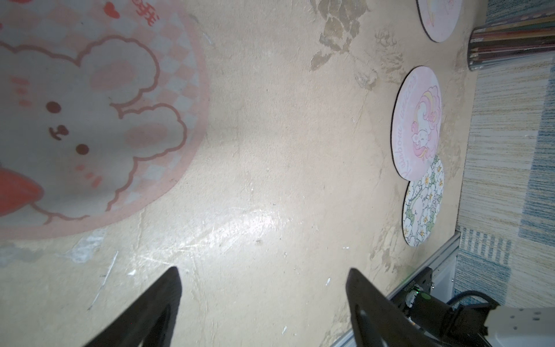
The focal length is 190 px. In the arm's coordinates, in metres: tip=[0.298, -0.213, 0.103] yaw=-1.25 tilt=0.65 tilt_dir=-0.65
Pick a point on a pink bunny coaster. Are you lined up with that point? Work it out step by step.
Pink bunny coaster: at (89, 120)
Going straight down, the gripper lands at: (219, 220)
Offset right in the image: about -0.078 m
Offset up in the image: about 0.076 m
Image right, in the arm's axes = (cos(yaw), sin(yaw)) = (cos(-1.25), sin(-1.25)) = (0.315, -0.949)
Image up, in the arm's axes = (-sin(yaw), cos(yaw)) = (0.949, 0.315)
Move = offset right * image right + offset up * image up = -0.078 * (0.315, -0.949) + 0.076 * (0.949, 0.315) = (0.048, 0.098) m
Goal = tip + move = (0.298, -0.213) + (0.048, 0.098) = (0.346, -0.115) m
Distance to move = sqrt(0.048^2 + 0.098^2) = 0.109 m
Lined up (within 0.02 m)? 0.109 >= 0.02, so no
